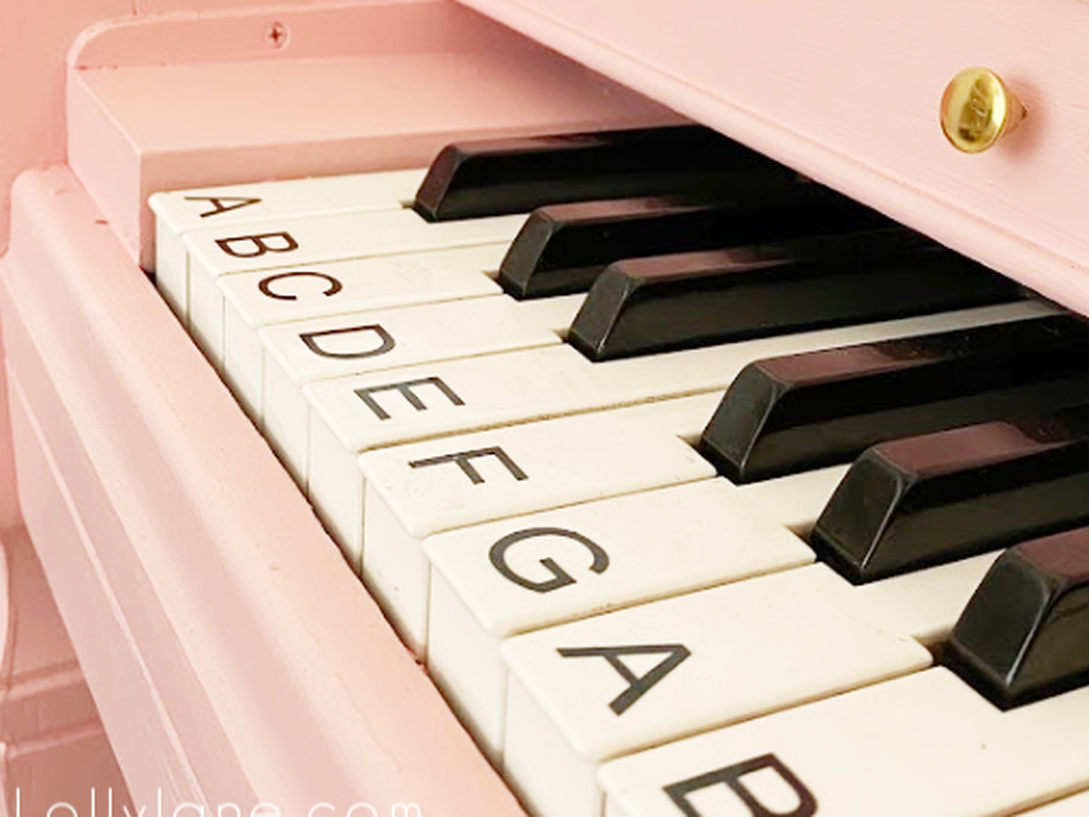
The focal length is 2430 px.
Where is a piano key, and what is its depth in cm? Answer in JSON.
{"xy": [575, 389], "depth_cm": 45.0}
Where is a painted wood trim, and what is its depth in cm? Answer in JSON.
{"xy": [307, 99], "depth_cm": 58.8}
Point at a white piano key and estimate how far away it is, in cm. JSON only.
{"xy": [526, 395], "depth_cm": 44.7}
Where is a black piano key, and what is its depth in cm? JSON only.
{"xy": [912, 389], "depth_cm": 44.1}
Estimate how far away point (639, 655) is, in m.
0.376
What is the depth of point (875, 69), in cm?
45.8
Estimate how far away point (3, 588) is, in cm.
66.9
